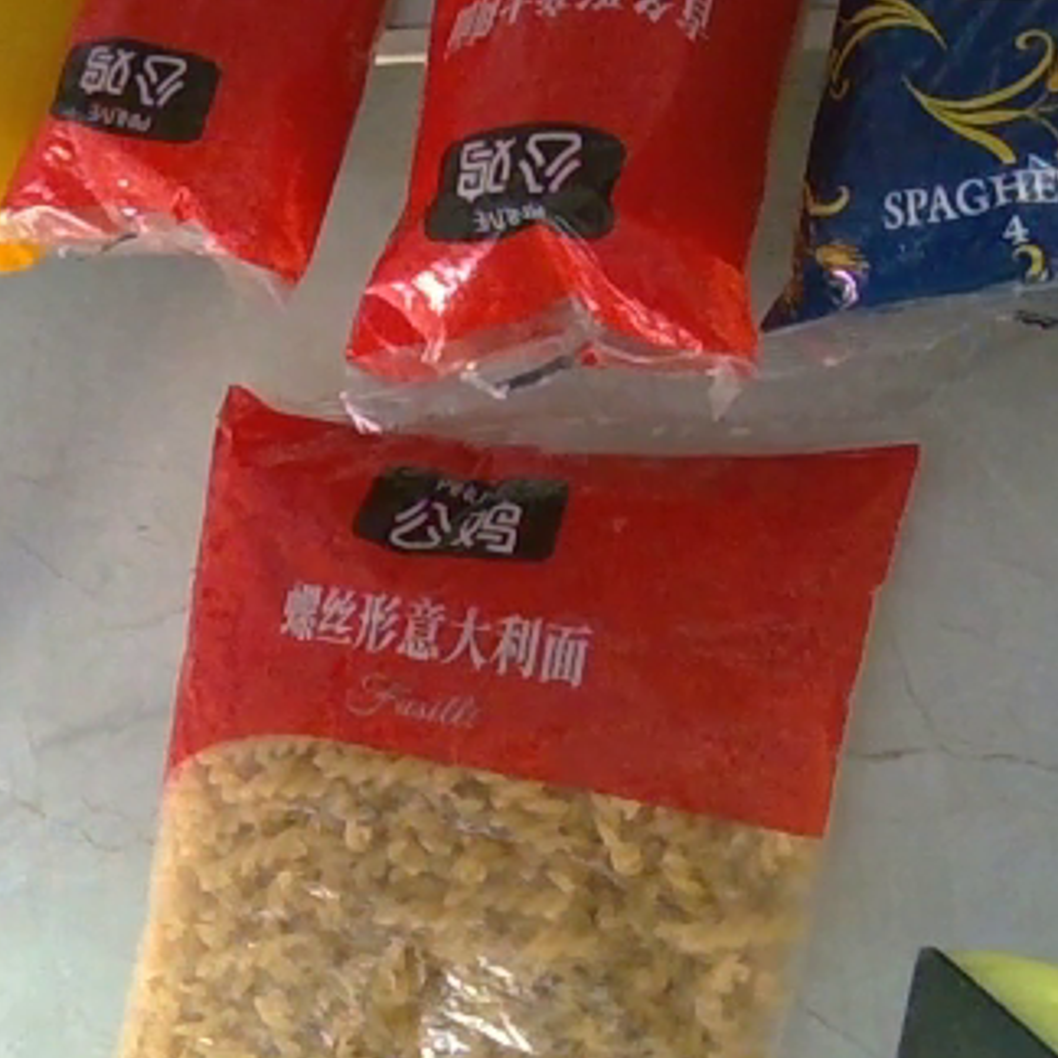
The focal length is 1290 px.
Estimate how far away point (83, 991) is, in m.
0.369
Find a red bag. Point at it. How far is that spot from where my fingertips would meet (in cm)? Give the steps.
Where the fingertips would meet: pixel (416, 1020), depth ~ 9.3 cm
Red bag: pixel (517, 697), depth ~ 27.8 cm
Forward = object depth - fingertip depth = 27.8 - 9.3 = 18.5 cm
Right of the fingertips ~ 2.5 cm
Down from the fingertips ~ 0.0 cm
Distance = sqrt(forward**2 + right**2 + down**2) = sqrt(18.5**2 + 2.5**2 + 0.0**2) = 18.7 cm
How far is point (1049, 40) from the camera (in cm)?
20.0
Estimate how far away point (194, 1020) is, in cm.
30.4
